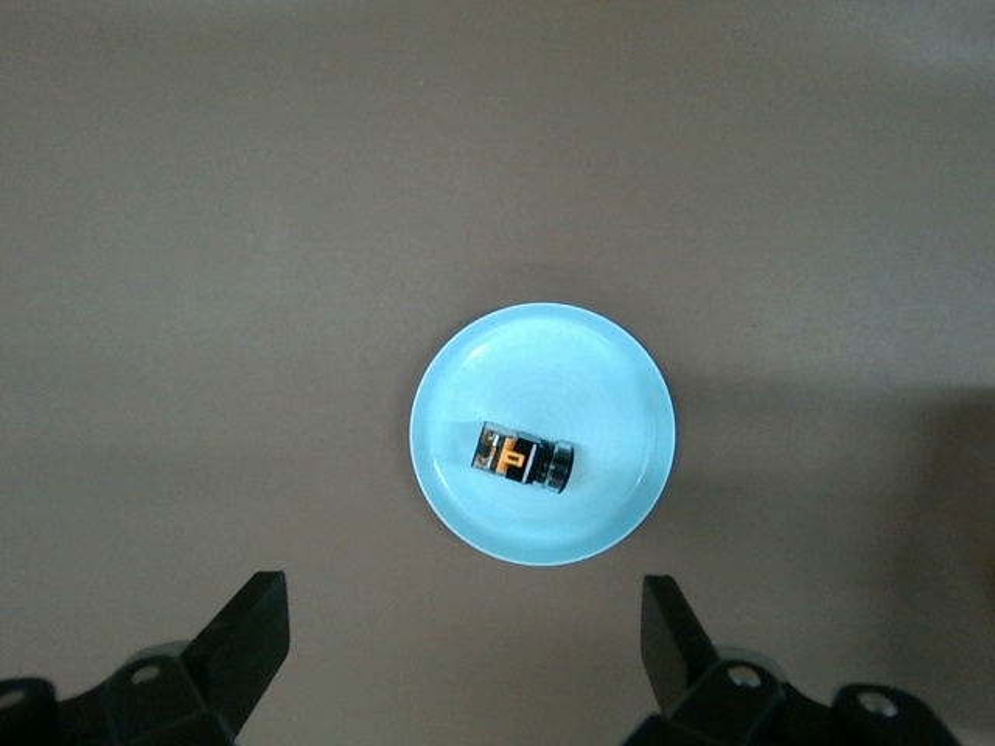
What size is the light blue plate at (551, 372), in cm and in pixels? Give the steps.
Actual span: about 18.5 cm
Edges: (411, 434), (673, 434)
Span in the image = 673 - 411 = 262 px
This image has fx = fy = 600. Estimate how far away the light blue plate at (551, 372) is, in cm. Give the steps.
Depth = focal length * actual span / span in the image = 600 * 18.5 / 262 = 42.4 cm
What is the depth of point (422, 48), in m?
0.42
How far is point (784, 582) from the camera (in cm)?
44.4
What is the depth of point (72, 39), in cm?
42.7
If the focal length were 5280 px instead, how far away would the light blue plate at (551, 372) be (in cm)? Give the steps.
Depth = focal length * actual span / span in the image = 5280 * 18.5 / 262 = 372.8 cm
